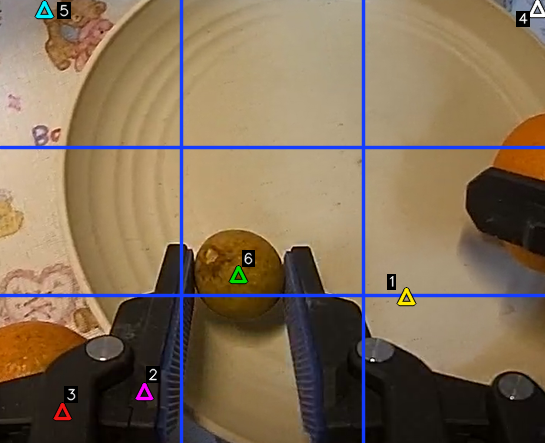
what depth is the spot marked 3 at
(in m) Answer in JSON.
{"estimate_m": 0.065}
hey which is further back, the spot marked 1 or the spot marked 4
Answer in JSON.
{"estimate": "spot marked 4"}
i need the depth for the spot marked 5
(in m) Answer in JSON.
{"estimate_m": 0.150}
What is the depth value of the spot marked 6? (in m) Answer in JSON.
{"estimate_m": 0.118}
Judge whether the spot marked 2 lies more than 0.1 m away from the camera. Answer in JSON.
{"estimate": false}
